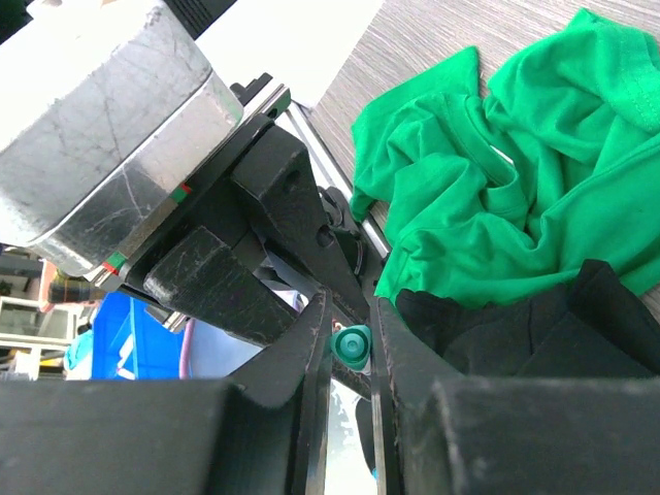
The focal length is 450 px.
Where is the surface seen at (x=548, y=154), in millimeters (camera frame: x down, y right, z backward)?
(-62, 145, -288)

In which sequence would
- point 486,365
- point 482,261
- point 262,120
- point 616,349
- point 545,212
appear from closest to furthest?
point 262,120 < point 616,349 < point 486,365 < point 545,212 < point 482,261

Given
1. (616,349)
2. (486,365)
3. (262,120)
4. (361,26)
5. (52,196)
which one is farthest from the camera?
(361,26)

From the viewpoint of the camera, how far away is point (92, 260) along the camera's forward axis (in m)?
0.074

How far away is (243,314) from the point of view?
14.1 cm

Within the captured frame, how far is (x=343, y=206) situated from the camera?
46.9 centimetres

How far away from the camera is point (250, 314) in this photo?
14.3 centimetres

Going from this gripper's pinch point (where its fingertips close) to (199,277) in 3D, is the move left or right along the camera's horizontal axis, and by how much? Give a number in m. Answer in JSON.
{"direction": "left", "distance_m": 0.041}

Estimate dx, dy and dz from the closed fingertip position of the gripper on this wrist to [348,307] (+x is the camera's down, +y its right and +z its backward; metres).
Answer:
(0.003, 0.001, -0.023)

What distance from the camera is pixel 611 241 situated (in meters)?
0.241

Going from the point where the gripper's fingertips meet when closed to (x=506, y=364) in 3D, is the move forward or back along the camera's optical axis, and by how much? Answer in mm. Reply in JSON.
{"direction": "forward", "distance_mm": 75}

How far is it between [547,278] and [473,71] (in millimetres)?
215

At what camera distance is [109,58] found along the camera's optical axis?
6.5 cm

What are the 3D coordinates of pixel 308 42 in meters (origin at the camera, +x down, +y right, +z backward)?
(-0.268, -0.027, -0.589)

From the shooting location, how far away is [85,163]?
0.221 feet

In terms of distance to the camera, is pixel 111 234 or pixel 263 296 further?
pixel 263 296

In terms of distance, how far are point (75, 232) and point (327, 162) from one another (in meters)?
0.475

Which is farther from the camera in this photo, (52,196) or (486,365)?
(486,365)

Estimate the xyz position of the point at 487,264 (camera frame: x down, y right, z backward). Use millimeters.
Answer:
(12, 111, -308)

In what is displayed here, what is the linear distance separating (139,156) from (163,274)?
0.051m

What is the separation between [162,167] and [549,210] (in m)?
0.252

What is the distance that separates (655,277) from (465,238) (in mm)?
117

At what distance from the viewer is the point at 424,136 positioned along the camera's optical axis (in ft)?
1.204

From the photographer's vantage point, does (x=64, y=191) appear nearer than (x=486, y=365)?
Yes

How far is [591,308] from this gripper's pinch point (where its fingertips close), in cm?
14.7

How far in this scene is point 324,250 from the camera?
15.8 centimetres

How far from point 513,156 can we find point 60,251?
31.3 centimetres
